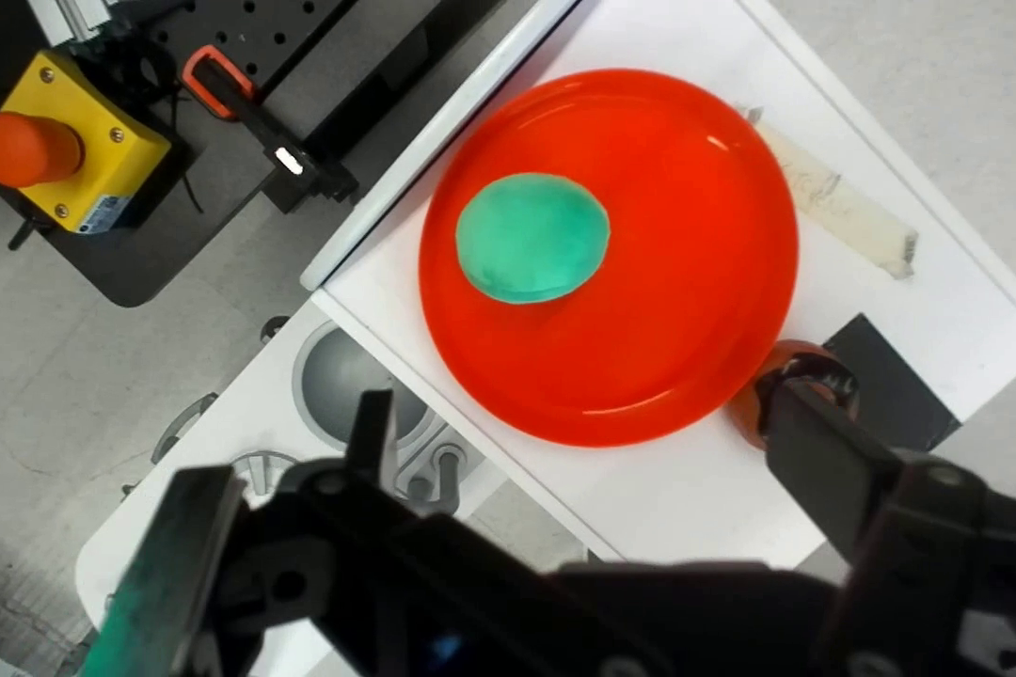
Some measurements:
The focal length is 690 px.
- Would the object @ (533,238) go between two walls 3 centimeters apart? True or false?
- False.
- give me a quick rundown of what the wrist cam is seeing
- The camera looks down past a black gripper at a white surface holding a big red-orange plate with a rounded green object on it. A white toy-like kitchen unit with a grey round basin and tap is at the lower left. A dark table with a yellow box and a red button is at the upper left.
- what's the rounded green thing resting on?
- It's resting on the red-orange plate.
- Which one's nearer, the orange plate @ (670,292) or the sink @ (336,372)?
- The orange plate.
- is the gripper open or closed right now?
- open
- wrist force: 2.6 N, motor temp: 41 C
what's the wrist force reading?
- The wrist force is 2.6 N.
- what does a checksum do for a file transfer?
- It lets you check that the data wasn't corrupted or changed along the way.
